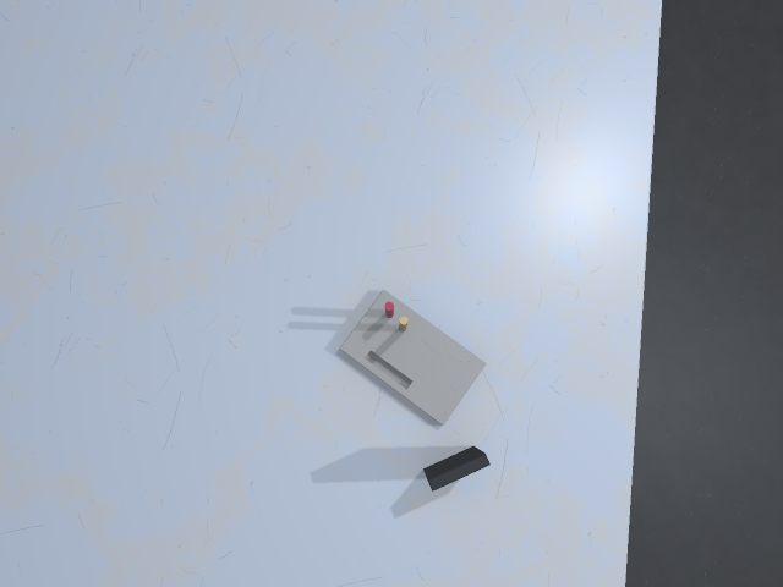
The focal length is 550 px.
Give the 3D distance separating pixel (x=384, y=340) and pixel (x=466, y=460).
Roughly 11 centimeters.
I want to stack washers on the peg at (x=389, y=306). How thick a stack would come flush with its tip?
Roughly 4 centimeters.
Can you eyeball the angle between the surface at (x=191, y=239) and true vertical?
Roughly 90°.
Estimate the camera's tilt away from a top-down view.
Roughly 10°.
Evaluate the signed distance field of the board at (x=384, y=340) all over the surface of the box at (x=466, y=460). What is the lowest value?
Roughly 2 centimeters.
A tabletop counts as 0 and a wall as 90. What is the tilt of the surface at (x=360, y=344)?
Roughly 0°.
